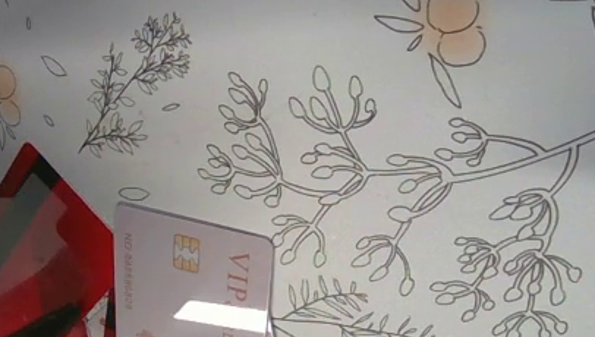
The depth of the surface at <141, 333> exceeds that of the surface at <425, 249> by 4.1 centimetres.
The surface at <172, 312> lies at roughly 19.4 centimetres from the camera.
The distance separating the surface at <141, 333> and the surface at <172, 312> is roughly 1.7 centimetres.
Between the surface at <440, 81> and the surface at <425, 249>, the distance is 4.1 centimetres.
